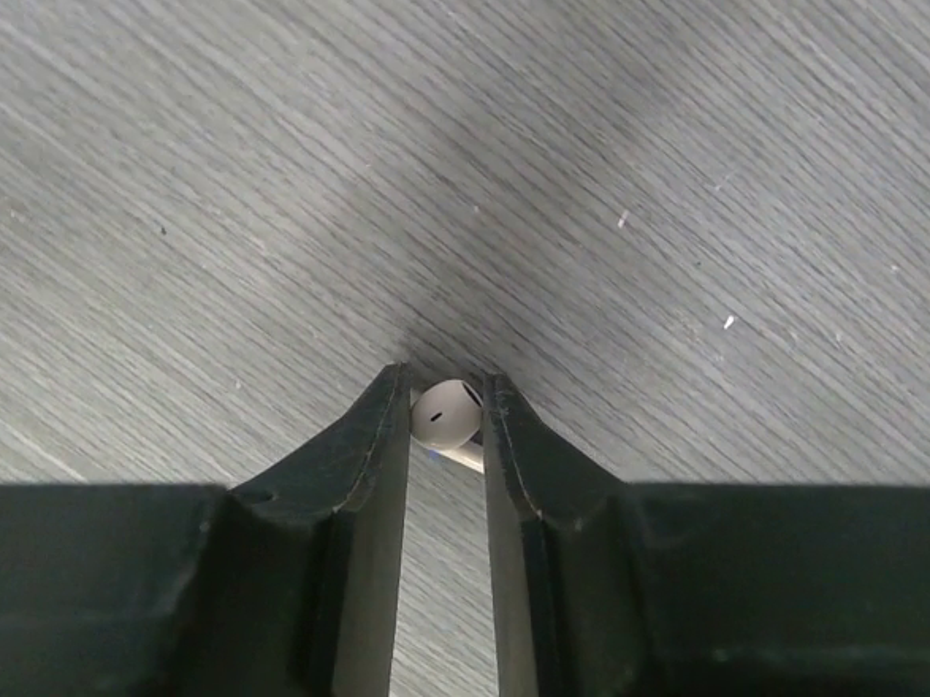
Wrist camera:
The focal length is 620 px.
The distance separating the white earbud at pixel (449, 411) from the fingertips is 0.7 cm.
